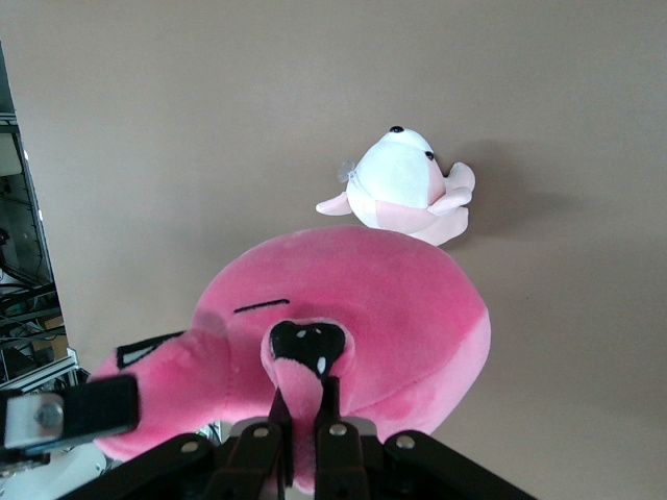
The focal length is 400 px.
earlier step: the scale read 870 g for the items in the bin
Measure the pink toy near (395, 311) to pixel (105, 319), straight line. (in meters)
Approximately 1.240 m
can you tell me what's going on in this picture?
a black robot gripper is pinching part of a bright pink plush toy, with a smaller white and pale pink plush lying on a plain beige surface beyond it.
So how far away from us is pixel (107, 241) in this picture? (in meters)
Approximately 1.063 m
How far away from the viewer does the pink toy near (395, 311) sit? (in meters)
Approximately 0.183 m
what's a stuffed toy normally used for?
playing with or cuddling
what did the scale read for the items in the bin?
870 g
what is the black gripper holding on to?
a pink plush toy
